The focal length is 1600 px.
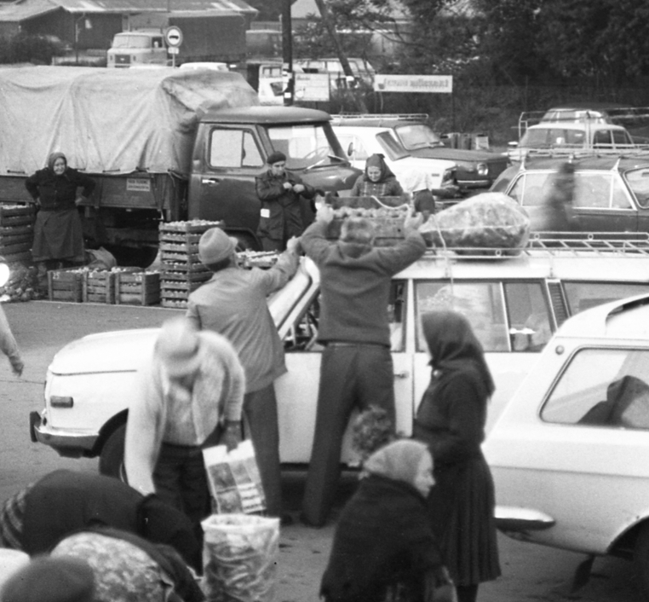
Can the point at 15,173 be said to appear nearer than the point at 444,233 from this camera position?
No

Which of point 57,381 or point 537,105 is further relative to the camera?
point 537,105

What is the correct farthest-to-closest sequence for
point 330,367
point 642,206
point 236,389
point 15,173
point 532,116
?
point 532,116 > point 15,173 > point 642,206 > point 330,367 > point 236,389

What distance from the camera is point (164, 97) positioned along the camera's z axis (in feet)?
72.0

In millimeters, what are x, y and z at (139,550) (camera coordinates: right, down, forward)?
(-716, 965, 6208)

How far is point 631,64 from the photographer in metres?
43.3

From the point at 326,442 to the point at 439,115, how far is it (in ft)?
130

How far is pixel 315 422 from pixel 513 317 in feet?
4.65

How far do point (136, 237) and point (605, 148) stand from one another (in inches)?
447

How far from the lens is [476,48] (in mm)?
46839

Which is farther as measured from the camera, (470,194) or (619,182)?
(470,194)

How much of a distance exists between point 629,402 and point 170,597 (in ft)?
9.48

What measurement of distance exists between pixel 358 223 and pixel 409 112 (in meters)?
39.8

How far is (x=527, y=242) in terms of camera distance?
1042 cm

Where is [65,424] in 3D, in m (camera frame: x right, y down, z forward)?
(-1.62, 0.77, 10.05)

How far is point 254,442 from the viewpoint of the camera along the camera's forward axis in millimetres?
9712

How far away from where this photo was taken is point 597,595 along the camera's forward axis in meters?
8.83

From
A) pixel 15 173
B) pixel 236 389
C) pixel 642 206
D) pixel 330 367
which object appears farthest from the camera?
pixel 15 173

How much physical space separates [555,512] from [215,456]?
6.03ft

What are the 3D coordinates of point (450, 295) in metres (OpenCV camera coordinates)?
(0.79, -0.03, 9.98)

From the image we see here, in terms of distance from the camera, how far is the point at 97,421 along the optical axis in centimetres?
997

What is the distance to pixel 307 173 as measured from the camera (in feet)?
73.7

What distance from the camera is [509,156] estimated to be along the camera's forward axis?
29084mm
